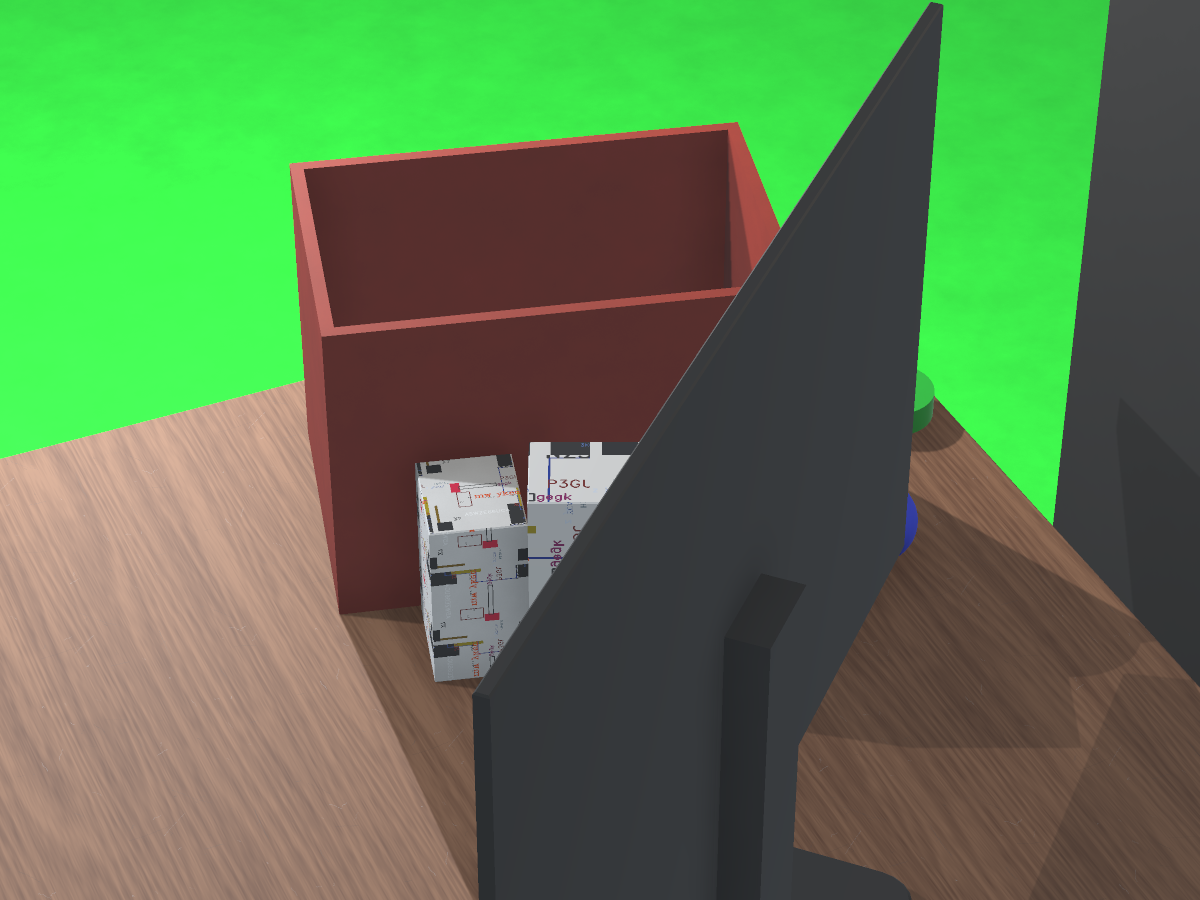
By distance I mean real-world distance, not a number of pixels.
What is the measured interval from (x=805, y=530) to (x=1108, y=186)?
0.838m

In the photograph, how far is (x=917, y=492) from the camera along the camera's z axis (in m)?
2.183

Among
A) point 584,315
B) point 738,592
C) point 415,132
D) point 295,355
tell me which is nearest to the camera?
point 738,592

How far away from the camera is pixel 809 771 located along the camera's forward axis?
1.962 metres

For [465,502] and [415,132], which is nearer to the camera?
[465,502]

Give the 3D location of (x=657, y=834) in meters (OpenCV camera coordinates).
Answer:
(0.029, 0.192, 1.605)

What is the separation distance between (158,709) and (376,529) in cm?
17.8

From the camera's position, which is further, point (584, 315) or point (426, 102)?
point (426, 102)

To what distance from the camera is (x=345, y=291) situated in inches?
85.13

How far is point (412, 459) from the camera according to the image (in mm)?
2016

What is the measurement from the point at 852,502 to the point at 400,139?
1.969 m

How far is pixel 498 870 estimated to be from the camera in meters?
1.374

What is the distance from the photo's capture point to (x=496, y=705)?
51.97 inches

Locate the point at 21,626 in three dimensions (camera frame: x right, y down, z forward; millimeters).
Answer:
(-373, 114, 2071)

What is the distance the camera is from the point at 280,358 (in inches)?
133.19

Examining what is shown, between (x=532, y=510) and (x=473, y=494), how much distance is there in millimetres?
66

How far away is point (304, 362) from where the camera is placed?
7.163ft

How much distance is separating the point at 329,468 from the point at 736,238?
331 mm

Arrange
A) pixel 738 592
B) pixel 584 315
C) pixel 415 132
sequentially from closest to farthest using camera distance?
pixel 738 592, pixel 584 315, pixel 415 132

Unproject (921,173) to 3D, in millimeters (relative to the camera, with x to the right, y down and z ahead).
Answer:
(181, -156, 1810)

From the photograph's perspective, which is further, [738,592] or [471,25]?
[471,25]

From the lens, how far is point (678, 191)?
216.1 centimetres

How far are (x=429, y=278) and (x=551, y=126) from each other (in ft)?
5.278
